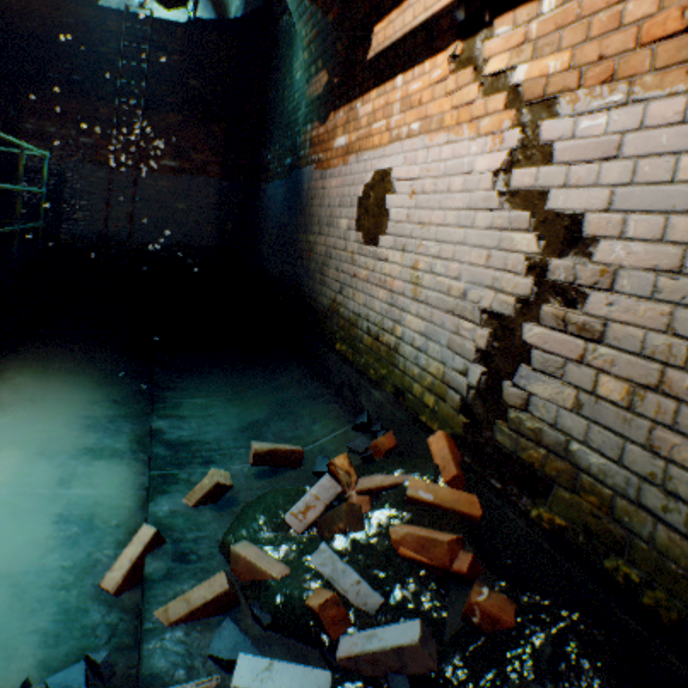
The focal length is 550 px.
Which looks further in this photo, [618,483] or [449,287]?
[449,287]

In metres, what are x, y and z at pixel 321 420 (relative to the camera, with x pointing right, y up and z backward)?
(-0.17, -0.51, -3.88)

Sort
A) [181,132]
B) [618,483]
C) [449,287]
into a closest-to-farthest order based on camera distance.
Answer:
[618,483], [449,287], [181,132]

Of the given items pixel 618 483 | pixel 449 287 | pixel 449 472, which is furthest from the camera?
pixel 449 287

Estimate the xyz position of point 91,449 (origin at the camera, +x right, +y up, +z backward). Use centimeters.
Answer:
(-176, -72, -372)

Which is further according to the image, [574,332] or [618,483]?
[574,332]

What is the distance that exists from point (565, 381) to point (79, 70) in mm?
9700

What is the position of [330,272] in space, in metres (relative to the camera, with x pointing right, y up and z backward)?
(-0.14, 0.68, -4.99)

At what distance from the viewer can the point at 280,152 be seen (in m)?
7.45

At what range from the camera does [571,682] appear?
5.82 feet

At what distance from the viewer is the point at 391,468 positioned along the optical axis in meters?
2.86

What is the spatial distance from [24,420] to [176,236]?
255 inches

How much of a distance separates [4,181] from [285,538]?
8.93 meters

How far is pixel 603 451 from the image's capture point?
204 centimetres

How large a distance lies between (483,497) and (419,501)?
0.27m

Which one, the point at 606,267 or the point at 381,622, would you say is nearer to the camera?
the point at 606,267

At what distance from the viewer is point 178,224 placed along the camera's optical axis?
9.79 metres

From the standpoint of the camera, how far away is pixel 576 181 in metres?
2.16

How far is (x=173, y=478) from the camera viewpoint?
328 cm

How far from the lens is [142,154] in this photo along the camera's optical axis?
927cm

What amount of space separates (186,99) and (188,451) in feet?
25.8

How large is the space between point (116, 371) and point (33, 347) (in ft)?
3.85

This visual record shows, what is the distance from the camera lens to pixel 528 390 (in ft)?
7.73
